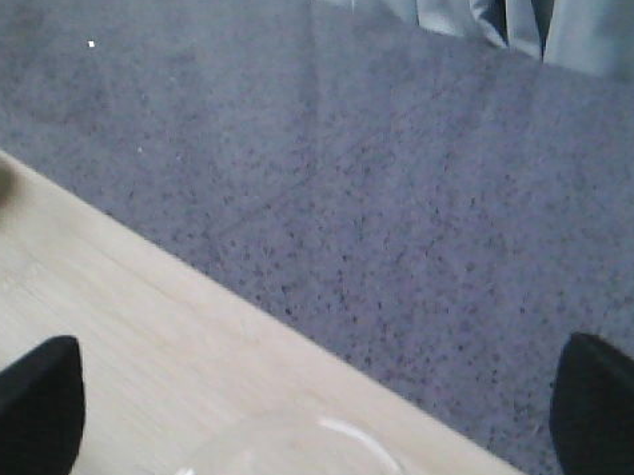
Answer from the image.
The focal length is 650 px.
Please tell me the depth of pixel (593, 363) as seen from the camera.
Close to 105 millimeters.
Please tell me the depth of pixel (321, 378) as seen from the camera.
Close to 222 millimeters.
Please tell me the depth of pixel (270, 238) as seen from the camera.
Close to 315 millimeters.
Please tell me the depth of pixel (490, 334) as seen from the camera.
Close to 265 millimeters.
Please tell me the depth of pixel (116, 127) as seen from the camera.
Close to 402 millimeters.
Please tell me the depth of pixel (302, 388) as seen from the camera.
Close to 219 millimeters.
